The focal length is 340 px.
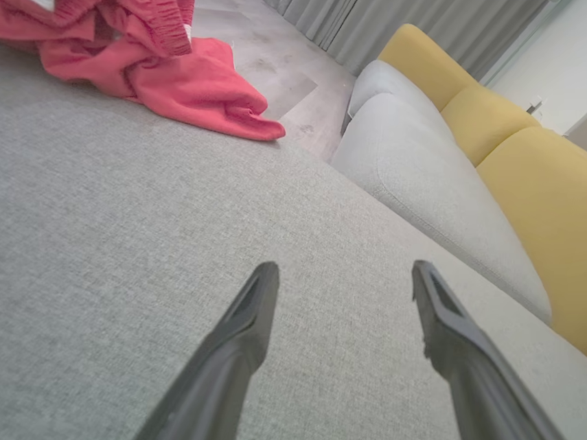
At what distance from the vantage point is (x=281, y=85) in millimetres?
1824

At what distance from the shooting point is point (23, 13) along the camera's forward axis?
8.81 inches

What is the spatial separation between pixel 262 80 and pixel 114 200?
1.641 metres

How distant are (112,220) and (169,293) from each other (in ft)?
0.169

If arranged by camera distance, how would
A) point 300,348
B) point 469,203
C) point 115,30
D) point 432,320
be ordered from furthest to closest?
point 469,203
point 115,30
point 300,348
point 432,320

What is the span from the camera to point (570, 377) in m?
0.343

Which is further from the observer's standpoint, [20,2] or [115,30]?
[115,30]

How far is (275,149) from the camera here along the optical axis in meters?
0.361

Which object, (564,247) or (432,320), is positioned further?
(564,247)

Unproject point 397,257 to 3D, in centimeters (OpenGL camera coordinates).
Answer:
(10.3, -3.7, -32.1)

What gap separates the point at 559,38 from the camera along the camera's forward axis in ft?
7.256

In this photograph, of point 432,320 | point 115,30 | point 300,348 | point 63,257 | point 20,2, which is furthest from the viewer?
point 115,30

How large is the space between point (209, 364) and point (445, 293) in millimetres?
60

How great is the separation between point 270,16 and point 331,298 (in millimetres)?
3359

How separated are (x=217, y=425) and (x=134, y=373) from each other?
0.101 meters

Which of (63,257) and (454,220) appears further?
(454,220)

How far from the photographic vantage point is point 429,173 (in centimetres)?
74.0

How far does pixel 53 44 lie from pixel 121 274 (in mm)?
167

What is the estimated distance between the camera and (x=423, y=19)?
10.138 ft

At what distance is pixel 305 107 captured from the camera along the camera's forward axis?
177.9cm

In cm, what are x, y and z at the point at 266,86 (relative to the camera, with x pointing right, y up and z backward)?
(-12.3, 63.7, -168.1)

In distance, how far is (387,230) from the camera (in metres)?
0.362

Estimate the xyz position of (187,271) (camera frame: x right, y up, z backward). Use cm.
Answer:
(-5.7, -2.8, -19.0)
